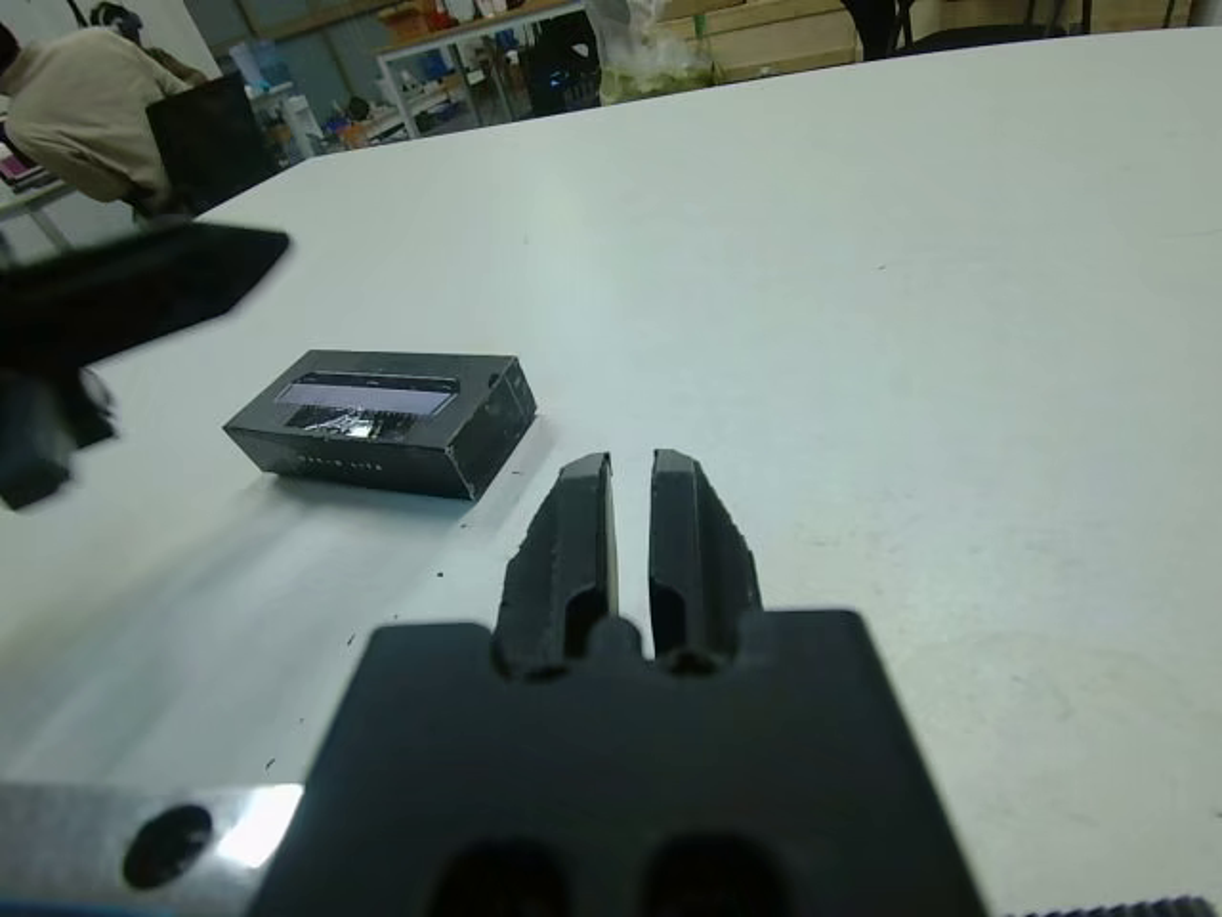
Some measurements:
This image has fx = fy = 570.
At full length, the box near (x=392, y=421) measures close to 12.5 cm.
